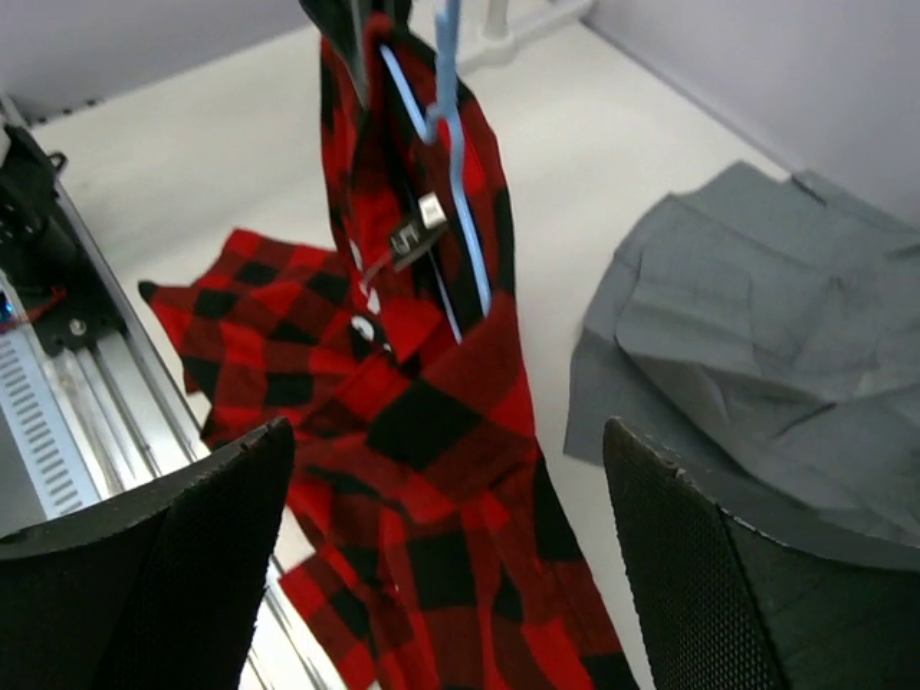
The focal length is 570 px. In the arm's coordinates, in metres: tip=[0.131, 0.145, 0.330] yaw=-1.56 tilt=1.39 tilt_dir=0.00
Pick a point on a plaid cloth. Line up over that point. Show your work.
Plaid cloth: pixel (446, 578)
Where the gripper would land: (437, 496)
Offset right in the picture: about 0.008 m
Offset up in the picture: about -0.015 m
Picture right, in the arm's axes = (cos(yaw), sin(yaw)) = (cos(-1.56), sin(-1.56)) = (0.011, -1.000)
Picture up, in the arm's axes = (-sin(yaw), cos(yaw)) = (1.000, 0.011)
Move = offset right * picture right + offset up * picture up = 0.008 * (0.011, -1.000) + (-0.015) * (1.000, 0.011) = (-0.015, -0.008) m
Target = tip + move = (0.131, 0.145) + (-0.015, -0.008) = (0.116, 0.137) m
Length of the move = sqrt((-0.015)^2 + (-0.008)^2) = 0.017 m
Lined up already (within 0.02 m)? 0.017 < 0.02, so yes
